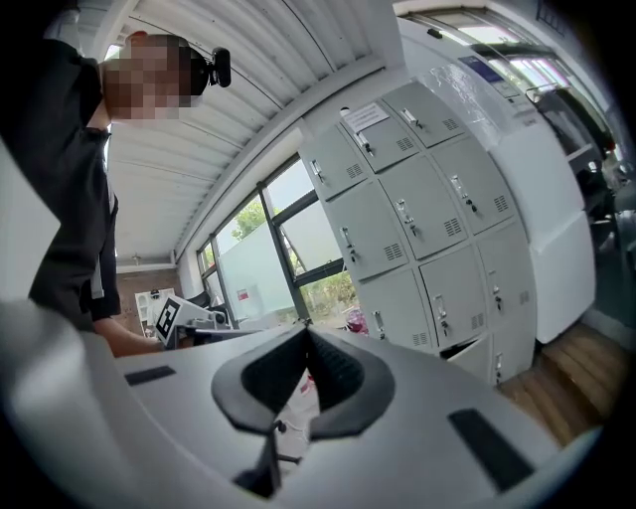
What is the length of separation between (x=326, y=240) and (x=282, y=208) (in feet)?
2.465

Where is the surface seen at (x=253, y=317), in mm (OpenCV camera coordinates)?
(-609, 657, 1420)

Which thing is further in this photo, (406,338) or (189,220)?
(189,220)

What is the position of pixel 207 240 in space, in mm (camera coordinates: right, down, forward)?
(-2361, -312, 2939)

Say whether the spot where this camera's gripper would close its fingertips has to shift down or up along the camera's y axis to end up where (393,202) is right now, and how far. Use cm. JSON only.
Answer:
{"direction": "up", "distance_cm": 29.2}

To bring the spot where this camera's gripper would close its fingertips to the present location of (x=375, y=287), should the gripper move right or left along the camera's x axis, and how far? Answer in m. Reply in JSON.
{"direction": "right", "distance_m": 0.308}

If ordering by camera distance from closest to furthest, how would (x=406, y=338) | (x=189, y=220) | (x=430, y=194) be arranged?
(x=430, y=194), (x=406, y=338), (x=189, y=220)

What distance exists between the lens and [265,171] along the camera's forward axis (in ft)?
6.099

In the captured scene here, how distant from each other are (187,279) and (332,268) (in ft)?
11.622

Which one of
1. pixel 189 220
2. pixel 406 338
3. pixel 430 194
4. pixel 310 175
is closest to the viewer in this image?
pixel 430 194

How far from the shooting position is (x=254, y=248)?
214.4 cm

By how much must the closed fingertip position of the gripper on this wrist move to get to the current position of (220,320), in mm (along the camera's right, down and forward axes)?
(-144, 56, 103)

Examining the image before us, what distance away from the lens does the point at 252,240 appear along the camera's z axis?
2.164 metres

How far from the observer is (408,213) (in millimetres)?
592

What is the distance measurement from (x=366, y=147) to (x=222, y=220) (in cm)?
272.8

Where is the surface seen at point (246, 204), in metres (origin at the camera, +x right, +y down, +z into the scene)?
(-1.068, -0.806, 2.245)

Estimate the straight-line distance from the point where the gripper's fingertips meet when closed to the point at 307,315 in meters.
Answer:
1.798

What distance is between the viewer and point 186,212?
2215mm

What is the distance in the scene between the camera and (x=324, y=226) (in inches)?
64.31

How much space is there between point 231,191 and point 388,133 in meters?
2.094

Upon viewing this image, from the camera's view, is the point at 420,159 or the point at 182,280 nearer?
the point at 420,159

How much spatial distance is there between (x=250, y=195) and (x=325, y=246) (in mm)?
1472

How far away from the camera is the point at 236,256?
238.6cm

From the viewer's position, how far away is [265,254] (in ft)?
6.676

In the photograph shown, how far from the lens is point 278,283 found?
1946mm

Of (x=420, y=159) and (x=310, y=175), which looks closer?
(x=420, y=159)

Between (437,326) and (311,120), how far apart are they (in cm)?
202.1
